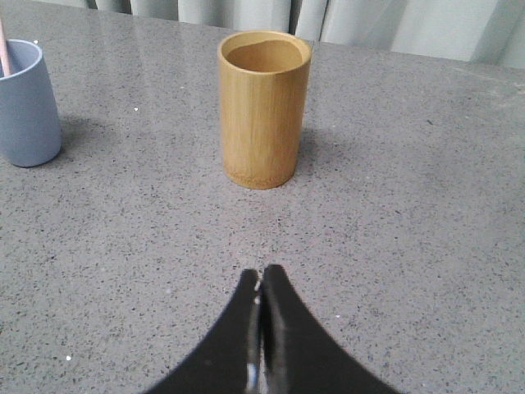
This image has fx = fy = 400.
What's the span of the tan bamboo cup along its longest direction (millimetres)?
147 millimeters
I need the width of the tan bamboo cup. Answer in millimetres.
73 millimeters
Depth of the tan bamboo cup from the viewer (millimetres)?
385 millimeters
